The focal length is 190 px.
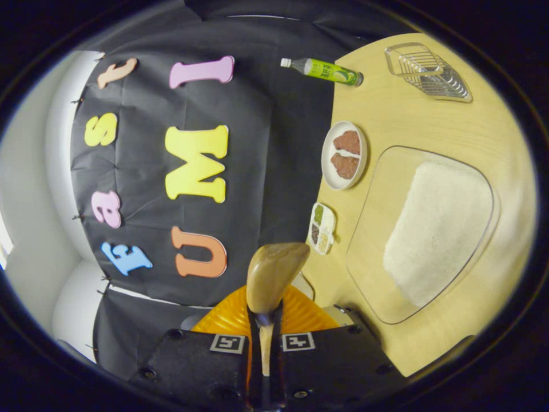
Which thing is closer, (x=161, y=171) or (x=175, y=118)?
(x=175, y=118)

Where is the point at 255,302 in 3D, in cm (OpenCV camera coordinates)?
(-1.0, 6.3, 9.2)

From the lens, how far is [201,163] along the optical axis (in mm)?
705

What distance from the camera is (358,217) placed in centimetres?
41.1

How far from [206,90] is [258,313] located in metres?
0.822

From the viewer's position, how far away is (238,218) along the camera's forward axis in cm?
78.1

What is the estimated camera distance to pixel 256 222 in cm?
79.3

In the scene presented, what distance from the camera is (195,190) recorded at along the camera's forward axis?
2.396 feet

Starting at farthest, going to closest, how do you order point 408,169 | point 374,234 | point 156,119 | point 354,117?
point 156,119 → point 354,117 → point 374,234 → point 408,169

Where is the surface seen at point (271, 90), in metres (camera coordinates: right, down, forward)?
(-0.002, -0.520, 0.595)

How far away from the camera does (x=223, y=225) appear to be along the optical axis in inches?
30.66

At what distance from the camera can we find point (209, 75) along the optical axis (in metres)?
0.533

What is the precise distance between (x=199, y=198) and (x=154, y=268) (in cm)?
52.1

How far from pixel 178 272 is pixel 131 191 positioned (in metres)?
0.520

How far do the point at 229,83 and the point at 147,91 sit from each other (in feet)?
1.345

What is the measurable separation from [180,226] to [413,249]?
2.762 ft

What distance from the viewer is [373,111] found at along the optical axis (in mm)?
326

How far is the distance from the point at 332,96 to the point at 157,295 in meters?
1.467

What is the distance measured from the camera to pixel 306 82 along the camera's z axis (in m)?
0.580

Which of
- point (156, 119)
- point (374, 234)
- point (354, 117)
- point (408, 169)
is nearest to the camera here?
point (408, 169)

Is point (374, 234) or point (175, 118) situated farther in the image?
point (175, 118)

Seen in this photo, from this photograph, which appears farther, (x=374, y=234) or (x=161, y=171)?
(x=161, y=171)

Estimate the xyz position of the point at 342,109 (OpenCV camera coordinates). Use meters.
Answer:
(0.215, -0.333, 0.462)
